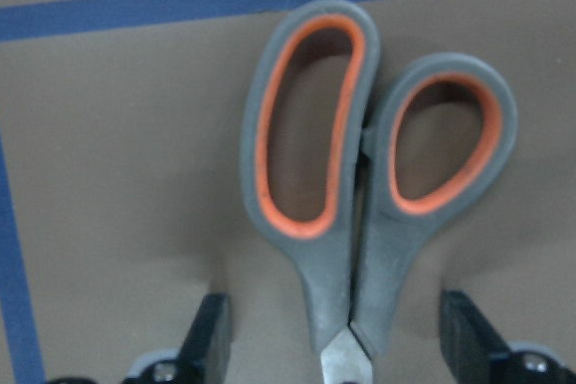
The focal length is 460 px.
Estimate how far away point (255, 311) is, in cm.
15.0
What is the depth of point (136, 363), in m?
0.150
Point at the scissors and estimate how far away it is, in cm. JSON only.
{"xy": [350, 304], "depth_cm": 14.4}
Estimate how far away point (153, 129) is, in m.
0.144
